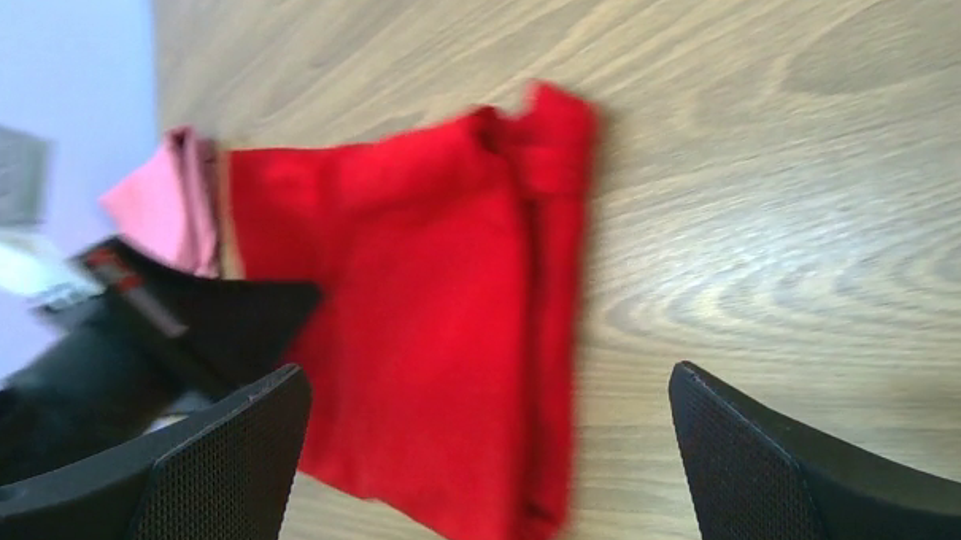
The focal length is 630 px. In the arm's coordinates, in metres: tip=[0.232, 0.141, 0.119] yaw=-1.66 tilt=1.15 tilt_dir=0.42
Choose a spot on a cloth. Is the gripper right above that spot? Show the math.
Cloth: at (437, 234)
Spot straight below the gripper: (715, 361)
Gap right in the image ≈ -0.140 m
Gap up in the image ≈ 0.061 m
Image right, in the arm's axes = (cos(yaw), sin(yaw)) = (cos(-1.66), sin(-1.66)) = (-0.089, -0.996)
Image up, in the arm's axes = (-sin(yaw), cos(yaw)) = (0.996, -0.089)
Move = gap right · image right + gap up · image up = -0.140 · (-0.089, -0.996) + 0.061 · (0.996, -0.089) = (0.073, 0.134) m
Goal = tip + move = (0.232, 0.141) + (0.073, 0.134) = (0.305, 0.275) m
Length of the move = √(0.073² + 0.134²) = 0.153 m
Lined up (within 0.02 m)? 0.153 ≥ 0.02, so no
